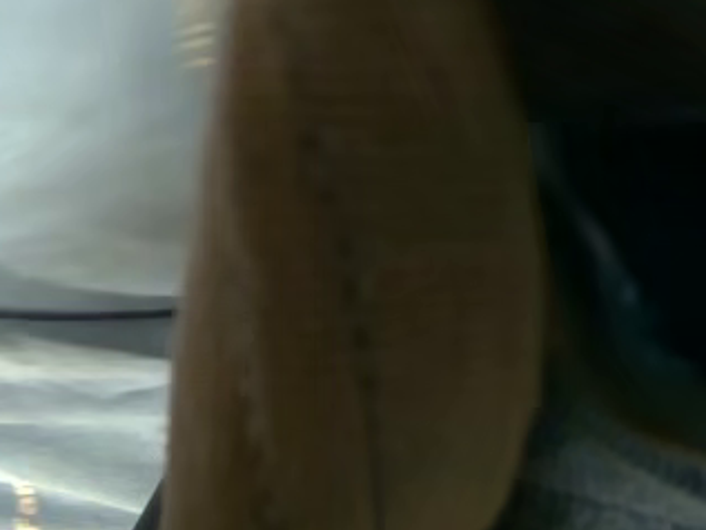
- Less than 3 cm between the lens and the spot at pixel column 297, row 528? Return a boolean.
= False
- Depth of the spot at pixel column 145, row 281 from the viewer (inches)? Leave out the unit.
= 7.1
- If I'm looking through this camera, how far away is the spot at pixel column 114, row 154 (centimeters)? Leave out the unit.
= 16.0
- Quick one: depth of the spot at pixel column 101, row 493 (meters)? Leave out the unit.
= 0.218
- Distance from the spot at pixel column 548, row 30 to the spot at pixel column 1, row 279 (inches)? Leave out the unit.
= 5.5
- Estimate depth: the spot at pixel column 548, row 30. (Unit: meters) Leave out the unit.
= 0.132
